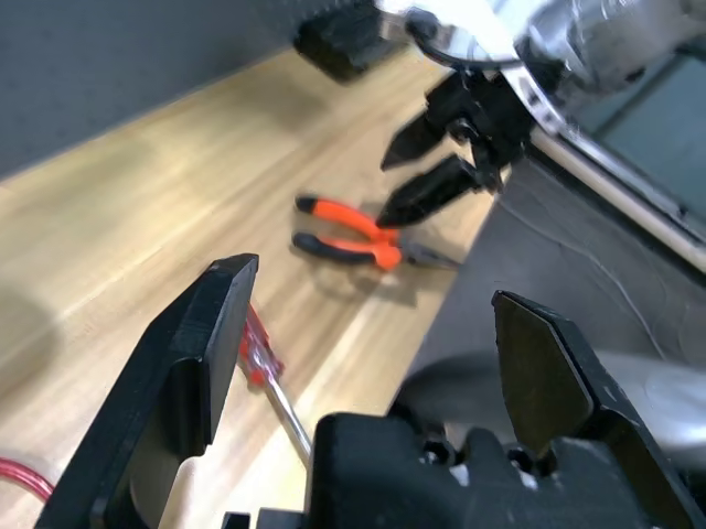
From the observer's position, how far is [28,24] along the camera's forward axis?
0.228m

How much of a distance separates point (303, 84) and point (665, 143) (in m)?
1.776

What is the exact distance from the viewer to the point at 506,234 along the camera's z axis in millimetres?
1486

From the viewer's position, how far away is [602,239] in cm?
165.4

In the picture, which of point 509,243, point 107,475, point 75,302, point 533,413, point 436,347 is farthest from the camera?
point 509,243

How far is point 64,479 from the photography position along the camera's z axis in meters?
0.060

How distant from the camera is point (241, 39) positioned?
40.1 cm

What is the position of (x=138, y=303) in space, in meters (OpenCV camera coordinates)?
(-0.136, 0.024, 0.282)

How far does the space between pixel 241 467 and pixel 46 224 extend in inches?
8.26

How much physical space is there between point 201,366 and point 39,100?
0.862ft

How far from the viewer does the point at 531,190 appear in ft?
5.536

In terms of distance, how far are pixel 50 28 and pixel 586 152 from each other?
1.843m

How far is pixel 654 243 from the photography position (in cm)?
172.5

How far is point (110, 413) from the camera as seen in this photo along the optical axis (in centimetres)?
6.9

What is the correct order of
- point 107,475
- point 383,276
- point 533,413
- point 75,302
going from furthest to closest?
point 383,276
point 75,302
point 533,413
point 107,475

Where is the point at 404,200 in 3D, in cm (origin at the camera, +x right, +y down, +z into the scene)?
(4.5, -5.4, 35.0)

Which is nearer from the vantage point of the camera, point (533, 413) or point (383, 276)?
point (533, 413)

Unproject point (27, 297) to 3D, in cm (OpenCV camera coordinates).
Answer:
(-19.4, 1.8, 26.4)

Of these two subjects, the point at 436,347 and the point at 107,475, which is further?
the point at 436,347

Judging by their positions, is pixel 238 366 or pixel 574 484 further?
pixel 238 366

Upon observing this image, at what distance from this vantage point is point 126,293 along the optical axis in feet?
0.932

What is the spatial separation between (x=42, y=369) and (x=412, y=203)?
0.877 feet

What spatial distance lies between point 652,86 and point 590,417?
197.3cm
